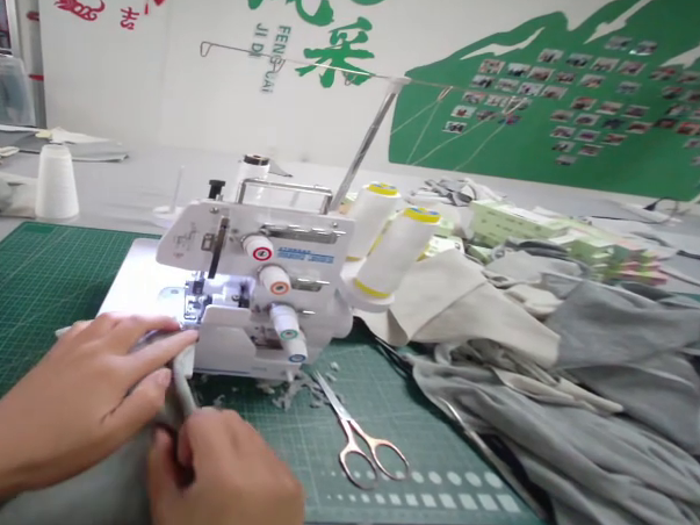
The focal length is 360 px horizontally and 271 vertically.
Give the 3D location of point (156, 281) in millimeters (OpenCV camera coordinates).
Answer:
(-190, 31, 337)

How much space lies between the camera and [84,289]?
1.378 ft

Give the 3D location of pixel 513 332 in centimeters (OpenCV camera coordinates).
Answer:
(17.3, 9.8, 53.2)

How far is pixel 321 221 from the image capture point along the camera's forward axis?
12.44 inches

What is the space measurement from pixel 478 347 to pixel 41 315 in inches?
21.17

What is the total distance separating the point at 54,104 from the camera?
220.6 centimetres

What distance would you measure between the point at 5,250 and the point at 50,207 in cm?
12.9

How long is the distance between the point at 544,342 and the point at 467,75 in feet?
11.01

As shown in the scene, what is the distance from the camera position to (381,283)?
1.229 ft

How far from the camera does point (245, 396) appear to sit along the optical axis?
0.39 m

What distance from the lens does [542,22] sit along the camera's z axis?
9.748 ft

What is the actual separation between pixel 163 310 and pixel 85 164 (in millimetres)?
815

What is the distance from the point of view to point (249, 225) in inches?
11.57

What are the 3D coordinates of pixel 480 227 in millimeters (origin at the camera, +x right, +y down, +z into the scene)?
(274, -112, 946)

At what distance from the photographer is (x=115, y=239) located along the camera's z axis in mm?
534

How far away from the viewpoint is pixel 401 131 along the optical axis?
2985 mm

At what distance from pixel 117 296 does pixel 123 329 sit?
0.09m
